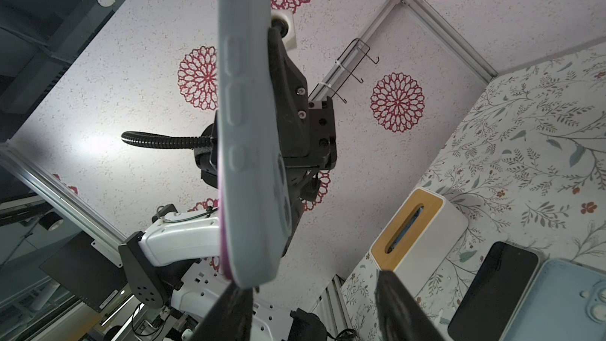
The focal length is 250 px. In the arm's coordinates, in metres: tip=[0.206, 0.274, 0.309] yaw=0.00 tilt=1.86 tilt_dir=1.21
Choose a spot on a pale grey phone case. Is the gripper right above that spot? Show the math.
Pale grey phone case: pixel (246, 139)
Spot straight below the gripper: below the image
Gap right in the image ≈ 0.027 m
Gap up in the image ≈ -0.028 m (as if seen from straight overhead; perspective puts the point's pixel above the landing spot)
Image right, in the arm's axes = (cos(yaw), sin(yaw)) = (cos(0.00), sin(0.00)) = (1.000, 0.000)
Image up, in the arm's axes = (-sin(yaw), cos(yaw)) = (0.000, 1.000)
Move = gap right × image right + gap up × image up = 0.027 × (1.000, 0.000) + (-0.028) × (0.000, 1.000) = (0.027, -0.028) m
Target = tip + move = (0.206, 0.274) + (0.027, -0.028) = (0.233, 0.246) m
Length of the move = √(0.027² + (-0.028)²) = 0.039 m
Lined up (within 0.02 m)? 0.039 ≥ 0.02, so no
